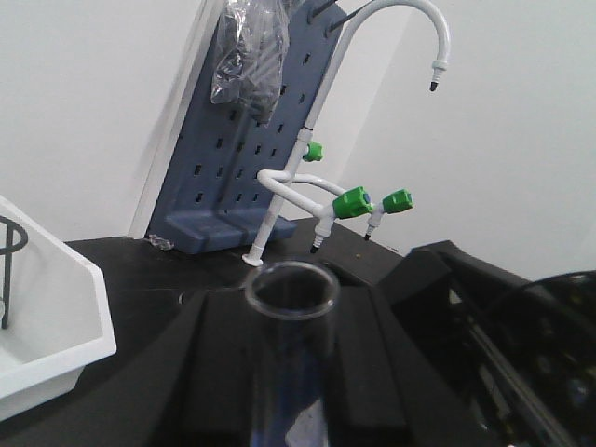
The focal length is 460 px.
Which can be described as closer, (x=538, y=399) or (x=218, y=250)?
(x=538, y=399)

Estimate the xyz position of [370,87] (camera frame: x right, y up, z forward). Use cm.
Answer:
(25.0, 36.1, 139.6)

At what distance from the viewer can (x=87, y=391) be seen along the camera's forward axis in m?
0.44

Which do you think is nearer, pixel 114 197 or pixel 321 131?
pixel 114 197

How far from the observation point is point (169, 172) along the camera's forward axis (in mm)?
778

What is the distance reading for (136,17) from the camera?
2.037ft

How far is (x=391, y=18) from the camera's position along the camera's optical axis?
1318 mm

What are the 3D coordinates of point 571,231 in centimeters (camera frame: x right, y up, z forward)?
(75.6, -6.8, 123.4)

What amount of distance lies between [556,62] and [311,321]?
1396 mm

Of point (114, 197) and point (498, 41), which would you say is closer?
point (114, 197)

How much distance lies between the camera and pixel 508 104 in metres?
1.27

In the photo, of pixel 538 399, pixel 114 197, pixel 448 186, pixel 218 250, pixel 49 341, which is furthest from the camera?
pixel 448 186

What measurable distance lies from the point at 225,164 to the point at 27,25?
430 mm

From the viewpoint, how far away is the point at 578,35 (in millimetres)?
1194

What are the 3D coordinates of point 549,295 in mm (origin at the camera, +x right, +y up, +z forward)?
(81, -28, 143)

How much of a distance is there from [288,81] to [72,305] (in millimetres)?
660

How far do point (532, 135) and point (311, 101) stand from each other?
0.64m

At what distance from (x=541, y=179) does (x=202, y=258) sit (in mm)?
963

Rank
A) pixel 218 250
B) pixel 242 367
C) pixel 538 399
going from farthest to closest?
pixel 218 250 > pixel 538 399 > pixel 242 367

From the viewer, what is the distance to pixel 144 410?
0.224ft

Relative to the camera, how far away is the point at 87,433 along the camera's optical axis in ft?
0.21

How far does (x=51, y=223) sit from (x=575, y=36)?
4.259 ft

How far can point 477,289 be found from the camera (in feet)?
0.60
